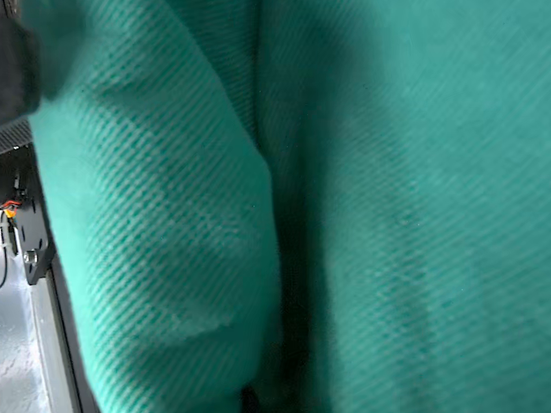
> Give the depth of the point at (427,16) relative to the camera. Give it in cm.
6.3
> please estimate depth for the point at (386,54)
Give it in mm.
66
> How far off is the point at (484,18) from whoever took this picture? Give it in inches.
2.4
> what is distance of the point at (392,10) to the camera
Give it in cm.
6.6
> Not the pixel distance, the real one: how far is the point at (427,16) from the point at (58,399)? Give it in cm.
30.5
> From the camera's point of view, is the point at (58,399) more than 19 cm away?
Yep.
